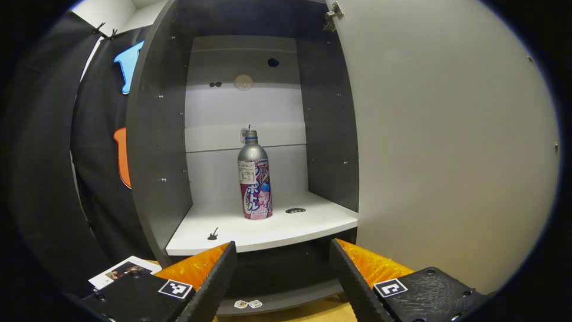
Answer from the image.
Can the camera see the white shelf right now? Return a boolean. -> true
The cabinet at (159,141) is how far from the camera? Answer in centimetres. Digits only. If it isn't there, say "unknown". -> 26.2
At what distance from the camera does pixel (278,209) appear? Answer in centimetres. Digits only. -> 41.5
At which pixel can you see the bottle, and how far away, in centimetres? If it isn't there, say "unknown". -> (255,177), 34.0 cm
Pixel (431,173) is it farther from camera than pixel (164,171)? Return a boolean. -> false
